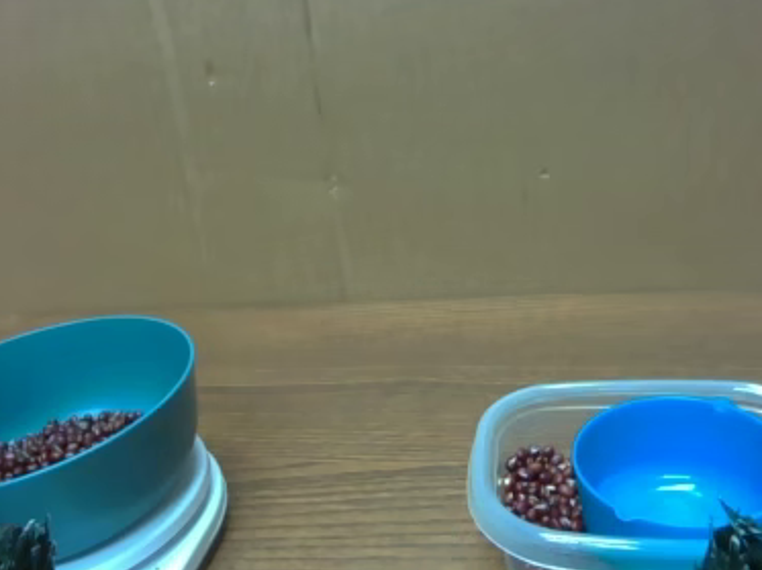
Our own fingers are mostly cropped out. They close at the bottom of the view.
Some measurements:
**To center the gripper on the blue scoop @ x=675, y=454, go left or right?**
right

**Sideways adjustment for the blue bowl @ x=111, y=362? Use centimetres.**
17.3cm left

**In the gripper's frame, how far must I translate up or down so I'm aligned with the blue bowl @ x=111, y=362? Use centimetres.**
13.0cm down

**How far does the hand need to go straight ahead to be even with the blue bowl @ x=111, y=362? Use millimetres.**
297mm

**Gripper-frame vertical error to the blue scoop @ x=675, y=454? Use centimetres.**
12.2cm down

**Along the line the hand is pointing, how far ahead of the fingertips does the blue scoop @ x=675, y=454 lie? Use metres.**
0.192m

